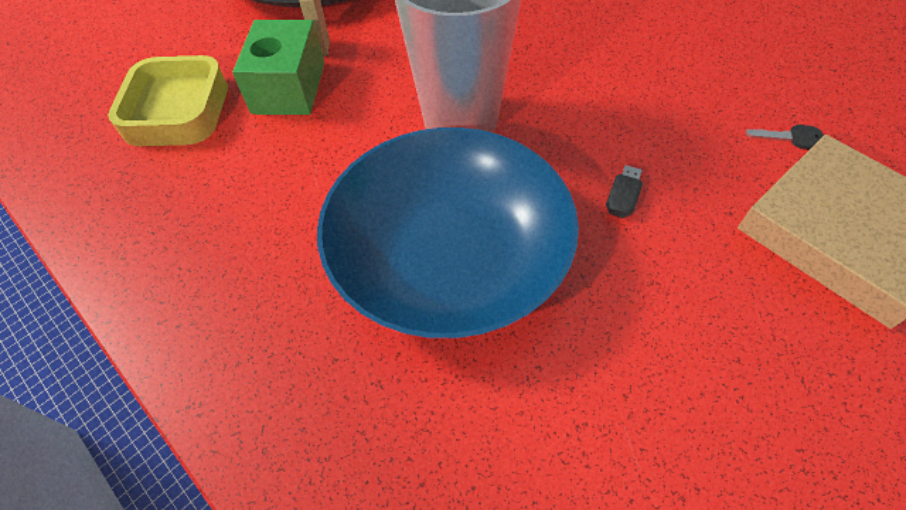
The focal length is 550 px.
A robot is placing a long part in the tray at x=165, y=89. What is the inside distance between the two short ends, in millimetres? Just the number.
68
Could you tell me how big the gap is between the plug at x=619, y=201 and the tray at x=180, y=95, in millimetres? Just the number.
299
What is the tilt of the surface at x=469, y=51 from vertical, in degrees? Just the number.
6
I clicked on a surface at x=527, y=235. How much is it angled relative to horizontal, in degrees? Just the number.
32
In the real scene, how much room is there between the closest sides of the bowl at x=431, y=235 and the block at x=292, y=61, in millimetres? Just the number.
94
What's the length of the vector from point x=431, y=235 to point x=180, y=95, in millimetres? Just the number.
248
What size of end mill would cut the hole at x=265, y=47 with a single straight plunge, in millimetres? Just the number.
24
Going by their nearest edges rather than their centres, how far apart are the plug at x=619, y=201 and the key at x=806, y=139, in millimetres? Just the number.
93
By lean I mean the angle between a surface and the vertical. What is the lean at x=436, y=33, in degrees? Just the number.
6
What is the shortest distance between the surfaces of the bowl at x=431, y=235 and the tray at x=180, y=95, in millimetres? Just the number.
138
